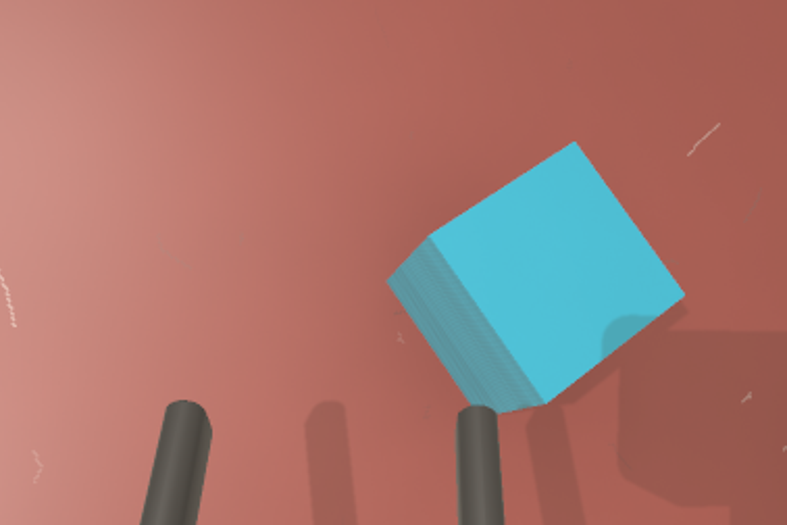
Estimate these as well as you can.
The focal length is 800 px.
the block located at x=534, y=284 sideways distance from gripper (cm): right: 4
left or right from the gripper to the spot at pixel x=488, y=261: right
range to the spot at pixel x=359, y=96 from gripper tips (cm): 10
